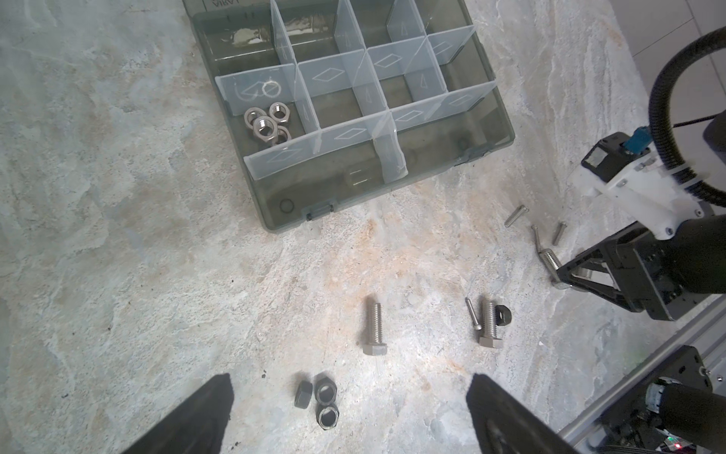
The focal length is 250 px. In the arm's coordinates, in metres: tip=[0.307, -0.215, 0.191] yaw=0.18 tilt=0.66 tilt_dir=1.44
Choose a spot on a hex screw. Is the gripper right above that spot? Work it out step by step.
Hex screw: at (374, 329)
Where the gripper would land: (308, 319)
Error right in the picture ≈ 0.070 m
Error up in the picture ≈ -0.011 m
Picture right, in the arm's axes = (cos(yaw), sin(yaw)) = (cos(0.18), sin(0.18)) = (0.984, 0.179)
Picture up, in the arm's axes = (-sin(yaw), cos(yaw)) = (-0.179, 0.984)
Move = error right × picture right + error up × picture up = 0.070 × (0.984, 0.179) + (-0.011) × (-0.179, 0.984) = (0.071, 0.002) m
Goal = tip + move = (0.307, -0.215) + (0.071, 0.002) = (0.378, -0.213) m
Distance to move = √(0.071² + 0.002²) = 0.071 m
Lined up (within 0.02 m)? 0.071 ≥ 0.02, so no
